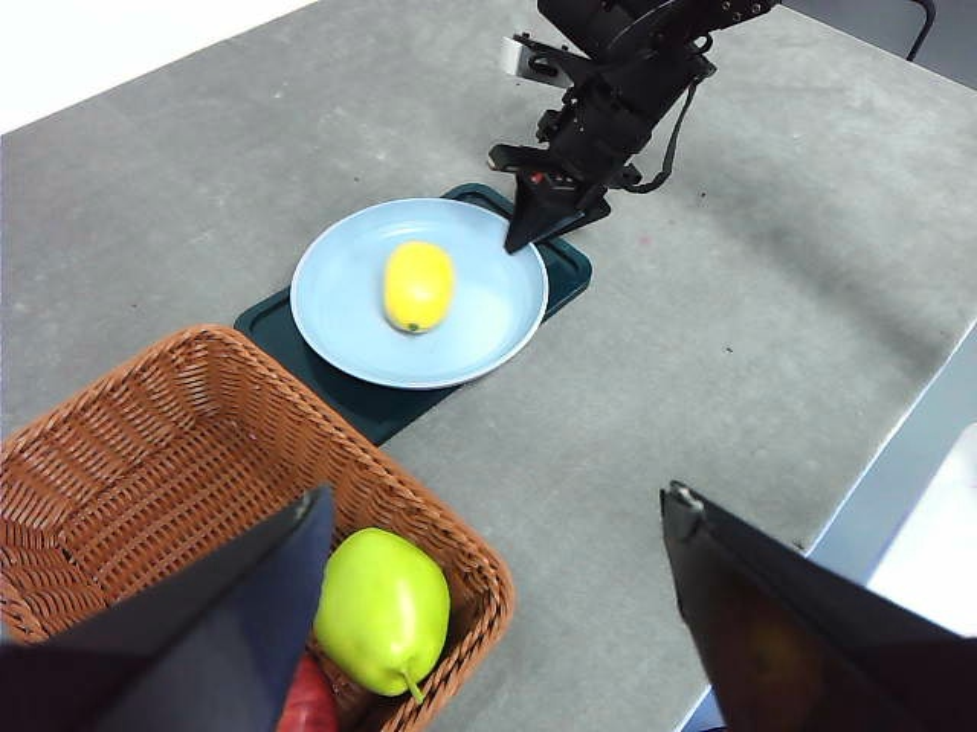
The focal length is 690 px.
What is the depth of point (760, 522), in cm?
47.4
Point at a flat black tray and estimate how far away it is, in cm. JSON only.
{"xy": [353, 397], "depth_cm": 51.6}
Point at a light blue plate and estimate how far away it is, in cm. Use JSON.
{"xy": [475, 327], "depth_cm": 55.7}
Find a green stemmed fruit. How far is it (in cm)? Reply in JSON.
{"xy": [383, 612], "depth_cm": 34.4}
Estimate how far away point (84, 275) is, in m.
0.580
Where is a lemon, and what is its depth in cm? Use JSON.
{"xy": [415, 284], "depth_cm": 52.1}
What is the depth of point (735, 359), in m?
0.556
